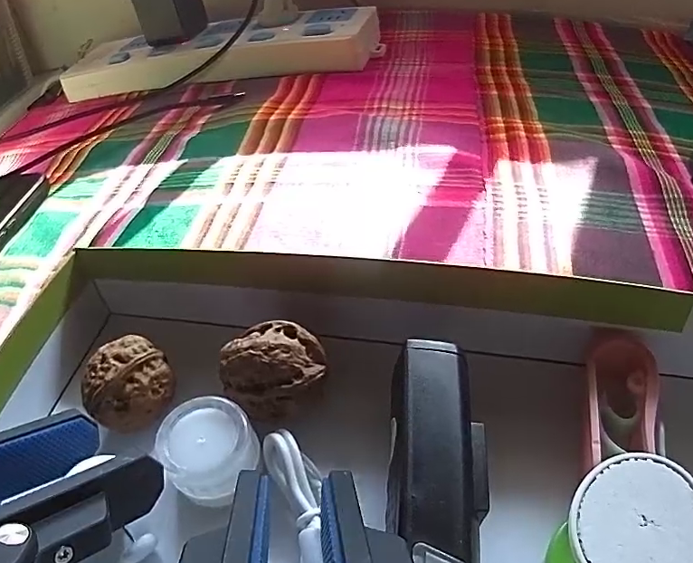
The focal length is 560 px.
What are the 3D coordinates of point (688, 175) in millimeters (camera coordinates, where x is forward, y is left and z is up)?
(237, -170, 57)

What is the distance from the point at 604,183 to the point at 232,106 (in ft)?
0.73

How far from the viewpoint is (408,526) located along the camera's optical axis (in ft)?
0.35

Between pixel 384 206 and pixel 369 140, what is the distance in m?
0.06

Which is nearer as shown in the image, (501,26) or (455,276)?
(455,276)

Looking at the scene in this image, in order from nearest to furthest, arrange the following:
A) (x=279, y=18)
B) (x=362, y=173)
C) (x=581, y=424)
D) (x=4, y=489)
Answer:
(x=4, y=489)
(x=581, y=424)
(x=362, y=173)
(x=279, y=18)

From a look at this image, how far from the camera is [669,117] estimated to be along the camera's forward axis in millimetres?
280

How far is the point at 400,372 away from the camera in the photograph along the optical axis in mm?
139

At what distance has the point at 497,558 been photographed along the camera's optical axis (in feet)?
0.41

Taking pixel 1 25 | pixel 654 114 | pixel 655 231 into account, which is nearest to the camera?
pixel 655 231

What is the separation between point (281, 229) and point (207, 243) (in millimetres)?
32

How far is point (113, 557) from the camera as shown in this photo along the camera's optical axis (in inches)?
5.24

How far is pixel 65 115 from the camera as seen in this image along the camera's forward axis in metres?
0.40

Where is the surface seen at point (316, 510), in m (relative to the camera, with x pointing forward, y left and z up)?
(0.133, 0.007, -0.058)

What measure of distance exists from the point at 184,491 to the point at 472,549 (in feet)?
0.26

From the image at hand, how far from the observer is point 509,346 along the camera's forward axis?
16.2cm

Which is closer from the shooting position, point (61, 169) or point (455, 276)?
point (455, 276)

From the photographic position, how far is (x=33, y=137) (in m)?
0.38

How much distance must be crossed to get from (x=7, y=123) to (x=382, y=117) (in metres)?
0.35

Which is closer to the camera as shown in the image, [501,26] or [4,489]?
[4,489]

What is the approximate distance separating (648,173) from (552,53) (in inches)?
6.43

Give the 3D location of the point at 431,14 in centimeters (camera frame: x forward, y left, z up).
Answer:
(43.2, -7.6, 22.7)

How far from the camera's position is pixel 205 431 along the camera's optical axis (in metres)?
0.14
